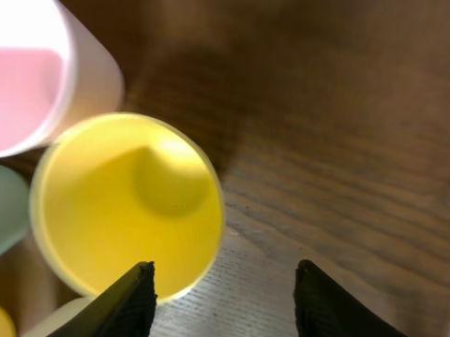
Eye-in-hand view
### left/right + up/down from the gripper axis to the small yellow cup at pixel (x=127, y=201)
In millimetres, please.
Aligning the claw with the small yellow cup at pixel (x=127, y=201) in the tool frame takes 53 millimetres left and 24 millimetres down.

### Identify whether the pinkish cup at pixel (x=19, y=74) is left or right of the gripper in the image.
From the hand's current position, the pinkish cup at pixel (x=19, y=74) is to the left.

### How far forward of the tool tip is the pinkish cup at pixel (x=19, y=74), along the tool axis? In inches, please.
The pinkish cup at pixel (x=19, y=74) lies ahead of the gripper tips, along the gripper axis, by 4.1 inches.

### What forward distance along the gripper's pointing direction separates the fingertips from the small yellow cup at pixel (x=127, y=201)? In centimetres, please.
The approach depth from the fingertips to the small yellow cup at pixel (x=127, y=201) is about 8.2 centimetres.

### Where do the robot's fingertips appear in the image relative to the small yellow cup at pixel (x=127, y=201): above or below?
In the image, the robot's fingertips are below the small yellow cup at pixel (x=127, y=201).

